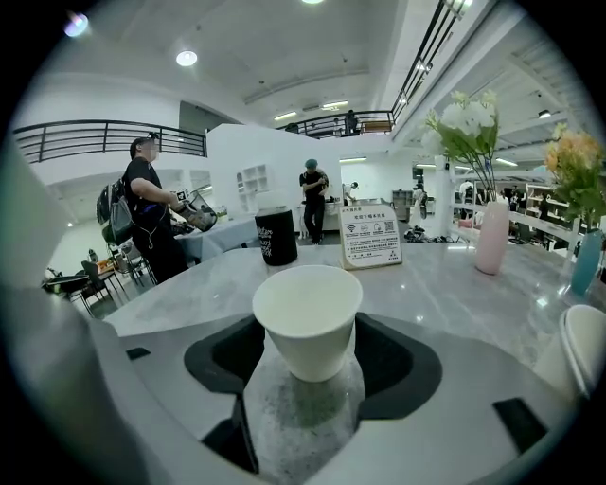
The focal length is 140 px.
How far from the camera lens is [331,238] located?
2897 mm

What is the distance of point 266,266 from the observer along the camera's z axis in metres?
0.310

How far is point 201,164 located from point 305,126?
3437 millimetres

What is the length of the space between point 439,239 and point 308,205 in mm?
2350

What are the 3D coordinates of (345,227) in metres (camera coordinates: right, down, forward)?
(0.071, -0.030, 0.253)

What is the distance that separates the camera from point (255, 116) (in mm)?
4513

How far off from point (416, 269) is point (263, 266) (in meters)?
0.308

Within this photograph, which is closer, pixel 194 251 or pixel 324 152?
pixel 194 251

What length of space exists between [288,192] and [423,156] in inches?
188.21

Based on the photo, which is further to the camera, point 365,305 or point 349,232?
point 349,232

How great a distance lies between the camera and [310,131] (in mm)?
3988

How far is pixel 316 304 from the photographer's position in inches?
2.96

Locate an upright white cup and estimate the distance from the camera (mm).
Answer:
(308, 317), 68 mm

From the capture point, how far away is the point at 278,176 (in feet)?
10.303

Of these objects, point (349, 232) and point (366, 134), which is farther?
point (366, 134)

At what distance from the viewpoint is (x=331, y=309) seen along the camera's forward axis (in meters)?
0.071

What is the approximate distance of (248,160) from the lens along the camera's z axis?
3.107m

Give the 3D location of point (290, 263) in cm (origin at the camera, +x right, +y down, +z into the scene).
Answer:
(-3.5, 4.3, 31.3)
